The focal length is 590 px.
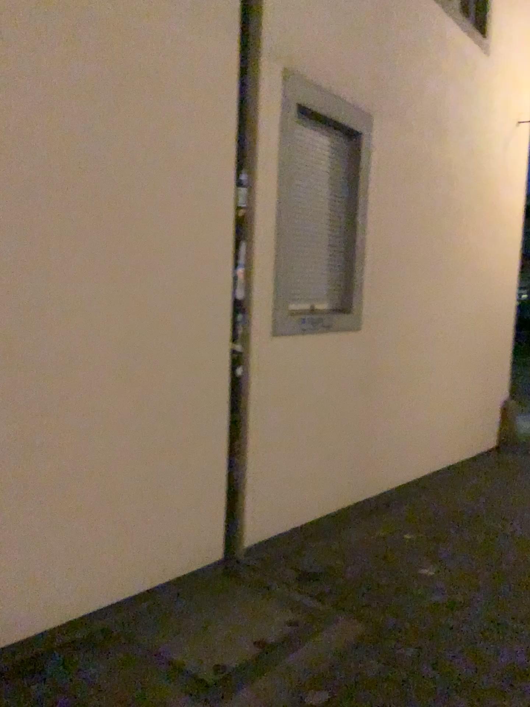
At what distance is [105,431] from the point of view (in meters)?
2.66

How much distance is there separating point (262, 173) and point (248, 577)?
2.30m

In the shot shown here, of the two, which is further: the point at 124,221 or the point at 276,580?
the point at 276,580

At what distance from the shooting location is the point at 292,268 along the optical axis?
12.5ft

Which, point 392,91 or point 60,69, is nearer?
point 60,69

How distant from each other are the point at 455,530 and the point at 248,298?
2.44 metres

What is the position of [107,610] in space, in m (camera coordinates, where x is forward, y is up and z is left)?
(2.79, -1.24, 0.73)

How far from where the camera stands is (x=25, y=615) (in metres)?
2.43

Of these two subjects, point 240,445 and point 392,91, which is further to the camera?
point 392,91

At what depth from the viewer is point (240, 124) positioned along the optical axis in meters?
3.24

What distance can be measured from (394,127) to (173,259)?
2704 mm

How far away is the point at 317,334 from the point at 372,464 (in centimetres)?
148

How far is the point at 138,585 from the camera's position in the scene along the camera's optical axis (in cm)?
293

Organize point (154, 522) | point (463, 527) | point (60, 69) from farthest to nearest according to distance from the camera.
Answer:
point (463, 527)
point (154, 522)
point (60, 69)

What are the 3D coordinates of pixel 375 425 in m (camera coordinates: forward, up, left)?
(4.94, -0.66, -0.93)

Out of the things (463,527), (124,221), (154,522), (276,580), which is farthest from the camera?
(463,527)

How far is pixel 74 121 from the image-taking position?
7.83ft

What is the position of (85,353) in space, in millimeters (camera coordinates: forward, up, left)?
(2543, -33, 766)

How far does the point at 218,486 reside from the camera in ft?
11.1

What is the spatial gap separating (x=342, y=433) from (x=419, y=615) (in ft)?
5.41

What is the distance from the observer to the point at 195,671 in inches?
95.9

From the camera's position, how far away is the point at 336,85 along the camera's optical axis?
395 centimetres

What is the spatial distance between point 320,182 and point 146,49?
1657 millimetres
